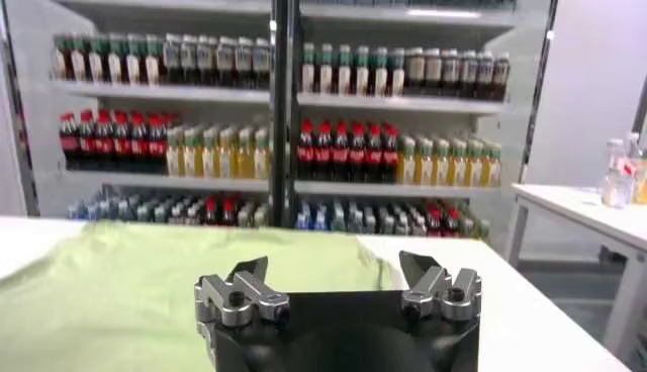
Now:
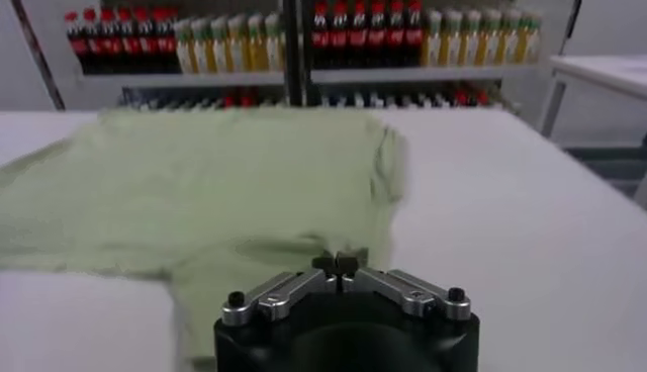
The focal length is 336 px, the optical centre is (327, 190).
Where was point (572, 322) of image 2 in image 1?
out of view
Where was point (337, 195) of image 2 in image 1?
hidden
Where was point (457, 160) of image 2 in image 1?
hidden
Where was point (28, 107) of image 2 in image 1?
out of view
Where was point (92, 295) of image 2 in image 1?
out of view
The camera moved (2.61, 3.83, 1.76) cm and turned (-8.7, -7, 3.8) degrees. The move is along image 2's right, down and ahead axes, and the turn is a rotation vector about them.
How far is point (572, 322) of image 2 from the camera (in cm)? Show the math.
Match in image 1: out of view, so can't triangulate
Depth by eye ≈ 24.6 cm
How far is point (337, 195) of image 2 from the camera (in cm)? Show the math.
Match in image 1: hidden, so can't triangulate
Depth by eye ≈ 40.2 cm
